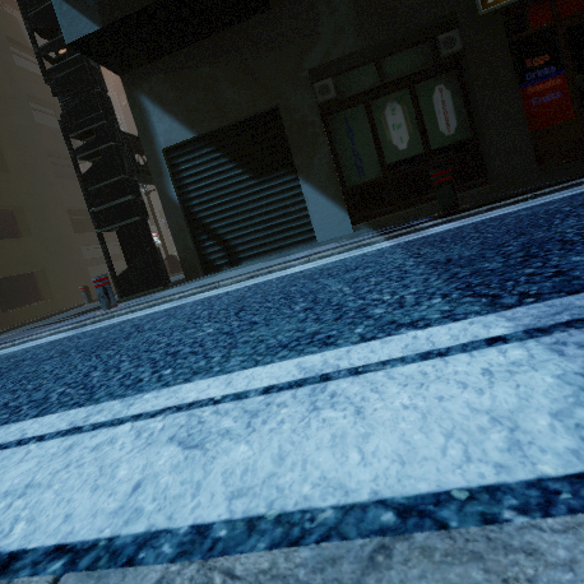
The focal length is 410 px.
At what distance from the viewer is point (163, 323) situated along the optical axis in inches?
128

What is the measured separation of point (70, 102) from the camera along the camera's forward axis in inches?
293

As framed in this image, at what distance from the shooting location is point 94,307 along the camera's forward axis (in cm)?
832

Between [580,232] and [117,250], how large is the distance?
2562 centimetres

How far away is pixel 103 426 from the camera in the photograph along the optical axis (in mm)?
1281

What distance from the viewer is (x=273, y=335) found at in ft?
5.93

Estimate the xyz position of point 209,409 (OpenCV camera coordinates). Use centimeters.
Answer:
(-24, 34, 117)

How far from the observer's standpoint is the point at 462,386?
0.91 meters

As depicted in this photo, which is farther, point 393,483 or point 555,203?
point 555,203

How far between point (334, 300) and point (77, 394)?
132 cm

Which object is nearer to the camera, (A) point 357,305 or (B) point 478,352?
(B) point 478,352

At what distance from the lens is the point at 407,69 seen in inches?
273

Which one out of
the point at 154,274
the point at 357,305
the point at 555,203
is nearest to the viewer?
the point at 357,305

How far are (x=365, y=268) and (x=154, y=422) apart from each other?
2.09 meters

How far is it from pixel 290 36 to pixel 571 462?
766 cm

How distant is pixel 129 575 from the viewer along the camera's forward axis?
582mm

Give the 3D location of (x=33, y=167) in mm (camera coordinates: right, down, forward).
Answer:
(-12741, -6124, 18963)

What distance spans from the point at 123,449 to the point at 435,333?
95 centimetres

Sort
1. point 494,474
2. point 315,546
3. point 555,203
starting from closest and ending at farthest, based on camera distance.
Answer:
1. point 315,546
2. point 494,474
3. point 555,203

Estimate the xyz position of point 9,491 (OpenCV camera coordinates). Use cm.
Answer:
(-73, 51, 102)

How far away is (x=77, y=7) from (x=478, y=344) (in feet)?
23.8

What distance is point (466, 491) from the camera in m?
0.65

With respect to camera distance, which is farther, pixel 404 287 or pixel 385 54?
pixel 385 54
